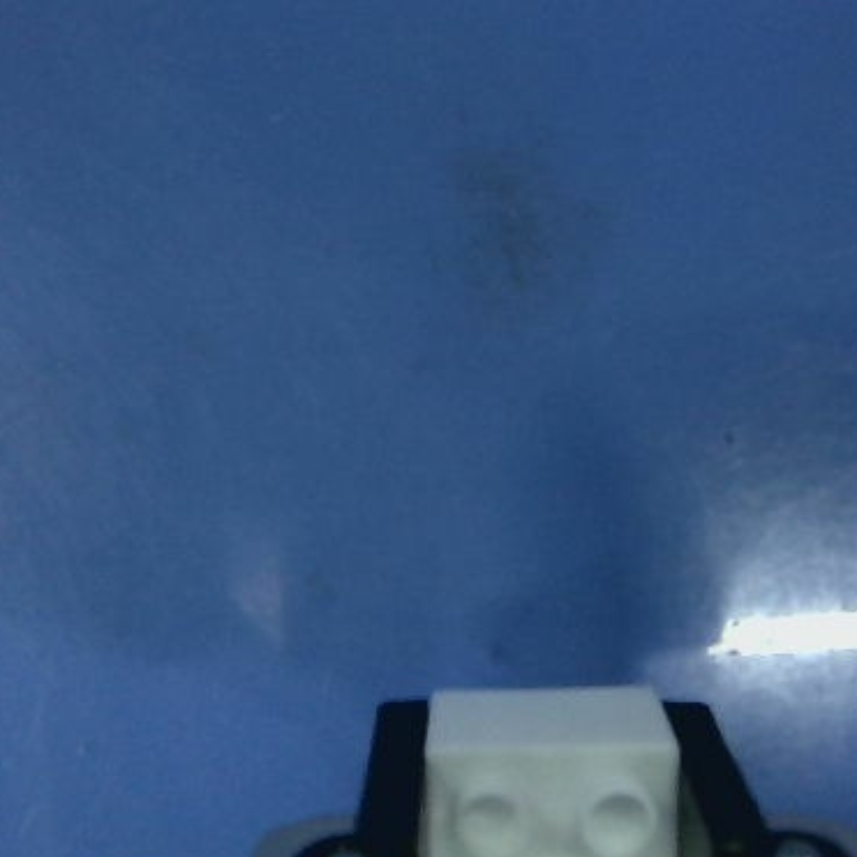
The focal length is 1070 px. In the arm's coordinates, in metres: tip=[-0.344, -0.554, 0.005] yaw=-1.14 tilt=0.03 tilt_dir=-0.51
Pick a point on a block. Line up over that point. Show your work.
Block: pixel (548, 784)
Where the gripper would land: (553, 758)
Gap right in the picture ~ -0.003 m
Gap up in the picture ~ 0.009 m, after correcting for the viewing angle (in raw pixels, the point is below the landing spot)
Picture right, in the arm's axes = (cos(yaw), sin(yaw)) = (cos(-1.14), sin(-1.14)) = (0.418, -0.909)
Picture up, in the arm's axes = (-sin(yaw), cos(yaw)) = (0.909, 0.418)
Move = gap right * picture right + gap up * picture up = -0.003 * (0.418, -0.909) + 0.009 * (0.909, 0.418) = (0.007, 0.006) m
Target = tip + move = (-0.344, -0.554) + (0.007, 0.006) = (-0.337, -0.548) m
Length of the move = sqrt(0.007**2 + 0.006**2) = 0.009 m
Lined up already (within 0.02 m)? 0.009 < 0.02, so yes
